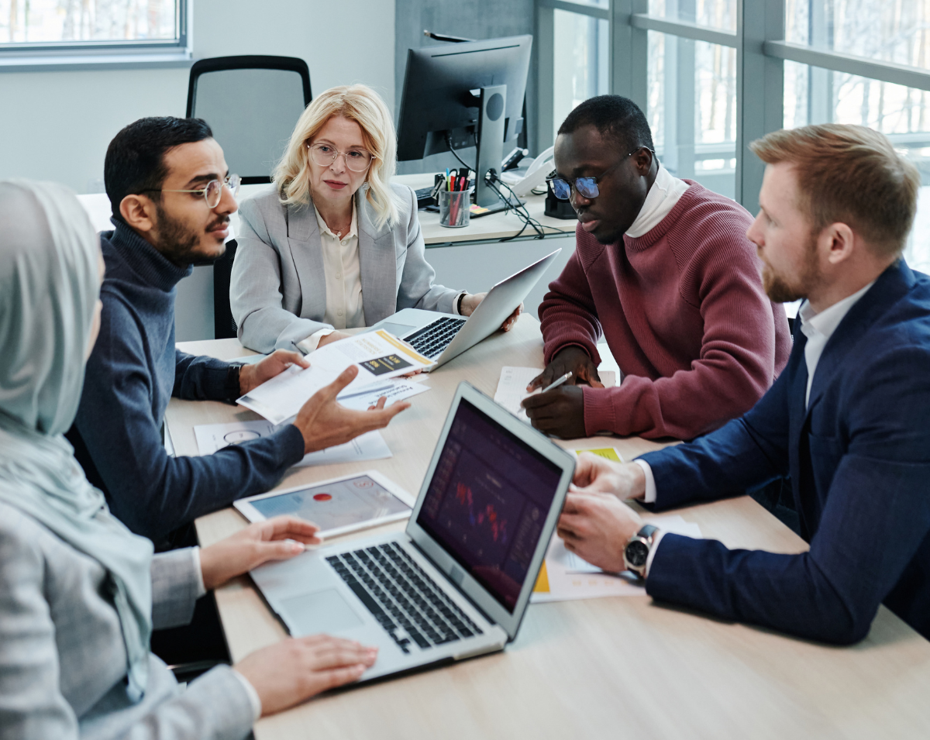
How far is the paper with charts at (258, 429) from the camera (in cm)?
166.5
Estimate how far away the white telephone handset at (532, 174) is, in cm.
348.8
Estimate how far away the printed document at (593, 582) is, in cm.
121.5
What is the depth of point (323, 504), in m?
1.407
